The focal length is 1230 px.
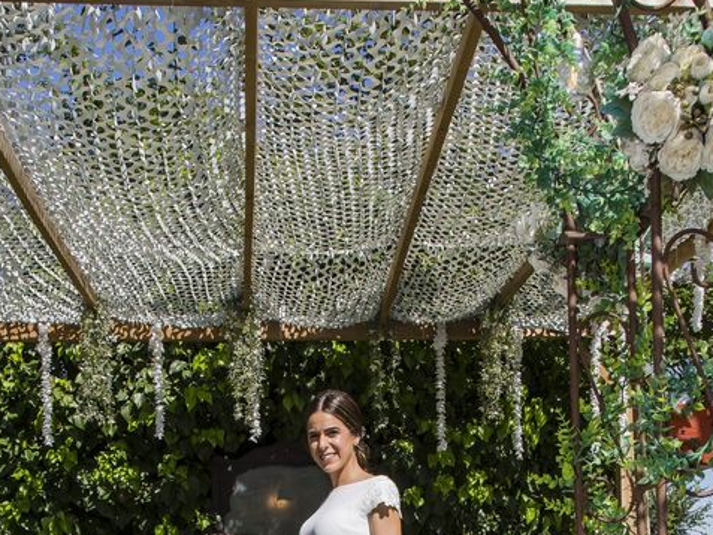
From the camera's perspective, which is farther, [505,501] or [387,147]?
[505,501]

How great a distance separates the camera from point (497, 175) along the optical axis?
4.39 m

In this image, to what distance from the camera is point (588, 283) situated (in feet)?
8.32

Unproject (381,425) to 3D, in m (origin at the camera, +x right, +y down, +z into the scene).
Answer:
(0.14, 0.86, 6.70)

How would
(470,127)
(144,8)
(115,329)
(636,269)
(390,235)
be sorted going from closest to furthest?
1. (636,269)
2. (144,8)
3. (470,127)
4. (390,235)
5. (115,329)

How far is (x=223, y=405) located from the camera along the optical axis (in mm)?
6950

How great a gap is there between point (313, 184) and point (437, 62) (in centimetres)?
100

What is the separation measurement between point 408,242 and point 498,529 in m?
2.62

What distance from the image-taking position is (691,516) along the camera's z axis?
689 centimetres

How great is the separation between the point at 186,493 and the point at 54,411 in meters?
0.89

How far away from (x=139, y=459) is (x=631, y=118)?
5.27 meters

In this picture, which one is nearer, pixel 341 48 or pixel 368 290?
pixel 341 48

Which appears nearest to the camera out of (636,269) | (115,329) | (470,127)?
(636,269)

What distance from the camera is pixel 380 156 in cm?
420

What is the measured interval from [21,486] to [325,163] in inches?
140

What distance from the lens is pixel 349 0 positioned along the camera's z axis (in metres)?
3.16

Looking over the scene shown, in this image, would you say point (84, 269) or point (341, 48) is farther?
point (84, 269)

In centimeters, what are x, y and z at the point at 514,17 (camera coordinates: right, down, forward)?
(32, -51, 251)

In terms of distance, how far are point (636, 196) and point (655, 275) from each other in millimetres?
218

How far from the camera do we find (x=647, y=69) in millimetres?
2119

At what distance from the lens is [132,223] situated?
4.75 m

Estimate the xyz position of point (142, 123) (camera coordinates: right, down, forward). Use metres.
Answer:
(-0.67, -0.45, 3.87)

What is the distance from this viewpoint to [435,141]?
13.1 feet
